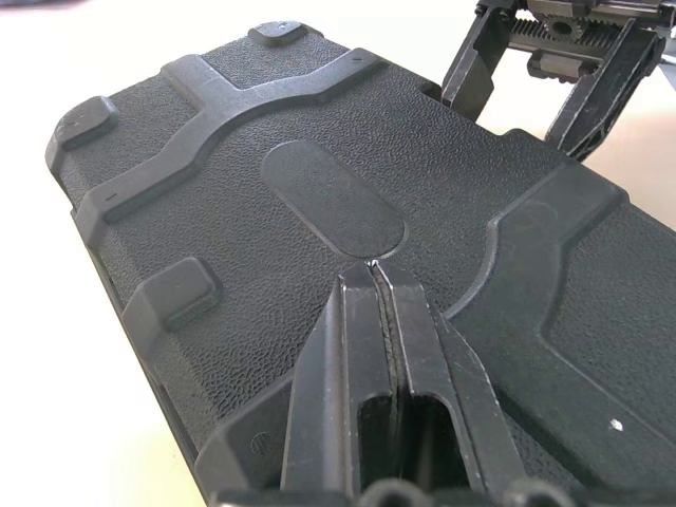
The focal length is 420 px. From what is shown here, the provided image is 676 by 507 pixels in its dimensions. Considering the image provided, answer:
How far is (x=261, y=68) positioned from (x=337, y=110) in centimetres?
4.9

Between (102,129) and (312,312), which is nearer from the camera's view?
(312,312)

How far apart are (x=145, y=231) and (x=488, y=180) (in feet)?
0.386

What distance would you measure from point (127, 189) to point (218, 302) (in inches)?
2.52

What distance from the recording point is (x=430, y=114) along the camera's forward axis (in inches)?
6.30

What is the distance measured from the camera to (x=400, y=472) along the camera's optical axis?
0.069 m

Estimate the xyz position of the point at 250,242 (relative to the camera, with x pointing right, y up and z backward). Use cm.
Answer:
(-2.8, 0.4, -13.4)

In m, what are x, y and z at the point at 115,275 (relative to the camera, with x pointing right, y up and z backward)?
(-0.075, -0.007, -0.141)

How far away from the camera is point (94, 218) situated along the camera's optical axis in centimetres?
14.9

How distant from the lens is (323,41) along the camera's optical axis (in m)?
0.197

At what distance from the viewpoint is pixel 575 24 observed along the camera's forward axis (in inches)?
6.00

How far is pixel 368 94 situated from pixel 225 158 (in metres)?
0.065

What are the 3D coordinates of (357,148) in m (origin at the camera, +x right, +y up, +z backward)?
(0.007, 0.040, -0.155)

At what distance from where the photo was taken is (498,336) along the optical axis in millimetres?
103

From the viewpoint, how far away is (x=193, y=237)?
0.139m

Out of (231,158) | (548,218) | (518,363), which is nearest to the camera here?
(518,363)

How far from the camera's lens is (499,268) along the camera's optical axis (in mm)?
116

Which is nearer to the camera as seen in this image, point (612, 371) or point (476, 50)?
point (612, 371)

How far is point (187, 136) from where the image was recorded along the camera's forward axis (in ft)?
0.548

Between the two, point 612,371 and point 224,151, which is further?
point 224,151

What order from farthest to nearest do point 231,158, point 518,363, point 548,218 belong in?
point 231,158
point 548,218
point 518,363

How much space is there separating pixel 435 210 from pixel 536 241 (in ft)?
0.101

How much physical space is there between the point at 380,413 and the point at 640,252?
0.101m
